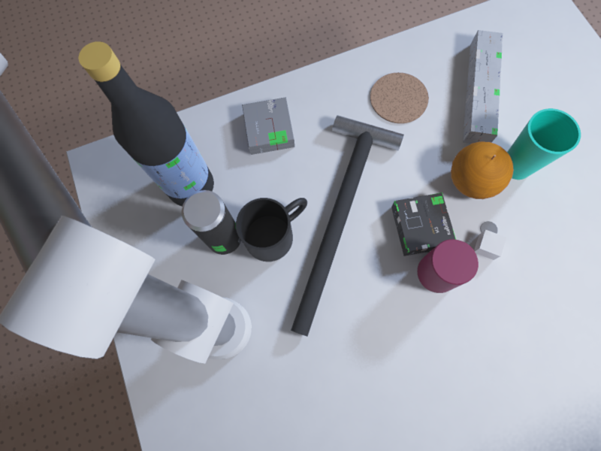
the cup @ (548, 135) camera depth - 23.6 in
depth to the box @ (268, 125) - 25.9 in
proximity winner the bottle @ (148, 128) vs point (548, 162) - the bottle @ (148, 128)
